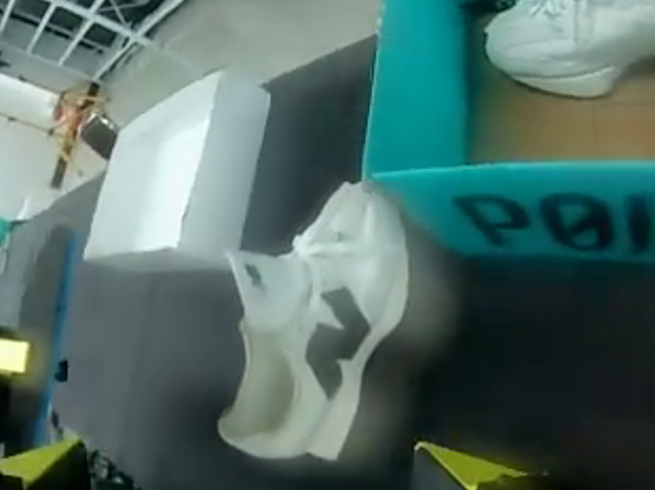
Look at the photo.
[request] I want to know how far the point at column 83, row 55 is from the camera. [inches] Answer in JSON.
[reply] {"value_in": 166}
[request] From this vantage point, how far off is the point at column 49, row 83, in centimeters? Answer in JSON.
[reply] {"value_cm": 400}
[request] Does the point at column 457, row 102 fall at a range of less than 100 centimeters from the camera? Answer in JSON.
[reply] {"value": true}
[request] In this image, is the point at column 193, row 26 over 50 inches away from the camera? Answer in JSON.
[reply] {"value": true}
